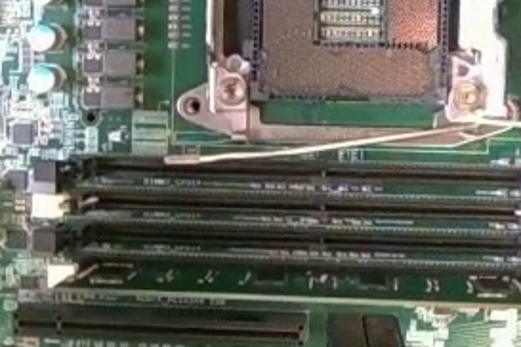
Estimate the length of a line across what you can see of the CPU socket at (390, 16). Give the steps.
Physical span ≈ 8.4 cm
Opposite edges: (208, 13), (494, 18)
Span in the image = √((494 − 208)² + (18 − 13)²) = 286 px
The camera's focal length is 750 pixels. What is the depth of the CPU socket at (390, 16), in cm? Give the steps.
Distance from the camera = focal length × physical span / span in the image = 750 × 8.4 / 286 = 22.0 cm
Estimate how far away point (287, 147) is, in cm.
22.8
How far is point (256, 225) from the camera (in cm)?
22.9
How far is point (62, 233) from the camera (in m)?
0.218
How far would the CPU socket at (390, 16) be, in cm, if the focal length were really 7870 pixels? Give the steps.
Distance from the camera = focal length × physical span / span in the image = 7870 × 8.4 / 286 = 231.1 cm
